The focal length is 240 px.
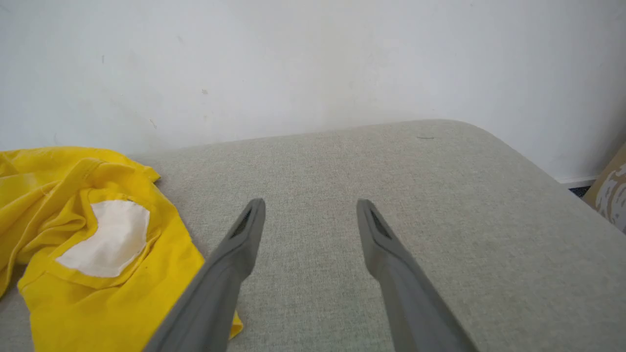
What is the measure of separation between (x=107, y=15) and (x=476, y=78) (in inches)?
24.76

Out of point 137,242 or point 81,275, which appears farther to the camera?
point 137,242

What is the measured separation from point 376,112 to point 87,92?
54.3 cm

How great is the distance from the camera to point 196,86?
43.3cm

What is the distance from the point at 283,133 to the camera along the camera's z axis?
1.624ft

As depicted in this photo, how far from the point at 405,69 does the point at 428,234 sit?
34.6 centimetres

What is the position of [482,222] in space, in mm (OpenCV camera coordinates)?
(136, 37, 189)

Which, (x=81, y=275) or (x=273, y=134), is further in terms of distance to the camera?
(x=273, y=134)

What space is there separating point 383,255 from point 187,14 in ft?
1.473

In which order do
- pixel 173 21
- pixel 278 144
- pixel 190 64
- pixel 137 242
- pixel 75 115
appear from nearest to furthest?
pixel 137 242, pixel 278 144, pixel 173 21, pixel 190 64, pixel 75 115

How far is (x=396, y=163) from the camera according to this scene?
10.43 inches

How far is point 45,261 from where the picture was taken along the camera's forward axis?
15.4cm

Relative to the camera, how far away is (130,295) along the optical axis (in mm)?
150

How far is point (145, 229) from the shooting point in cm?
18.0

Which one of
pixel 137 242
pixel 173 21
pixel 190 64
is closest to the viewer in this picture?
pixel 137 242

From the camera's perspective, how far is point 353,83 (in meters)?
0.438

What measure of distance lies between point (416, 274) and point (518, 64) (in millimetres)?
544

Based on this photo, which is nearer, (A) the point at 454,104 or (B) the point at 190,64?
(B) the point at 190,64

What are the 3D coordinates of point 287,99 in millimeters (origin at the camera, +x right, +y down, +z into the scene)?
(-43, -141, 453)

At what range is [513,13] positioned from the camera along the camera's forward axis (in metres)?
0.372

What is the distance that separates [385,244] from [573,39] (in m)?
0.602

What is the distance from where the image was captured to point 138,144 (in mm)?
502

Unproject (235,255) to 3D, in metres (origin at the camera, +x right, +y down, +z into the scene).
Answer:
(-0.024, 0.026, 0.077)
